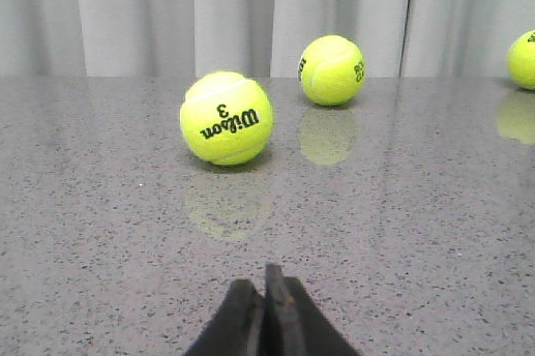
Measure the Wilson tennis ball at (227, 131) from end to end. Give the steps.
Real size ≈ 6.9 cm
Opposite edges: (227, 71), (227, 165)
Size in pixels = 165 − 71 = 94 px
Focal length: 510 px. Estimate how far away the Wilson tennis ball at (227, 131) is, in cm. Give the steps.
Depth = focal length × real size ÷ size in pixels = 510 × 6.9 ÷ 94 = 37.4 cm
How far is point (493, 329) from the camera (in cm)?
22.6
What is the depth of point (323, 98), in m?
0.518
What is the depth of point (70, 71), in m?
0.669
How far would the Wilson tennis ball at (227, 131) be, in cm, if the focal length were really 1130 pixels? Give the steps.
Depth = focal length × real size ÷ size in pixels = 1130 × 6.9 ÷ 94 = 82.9 cm
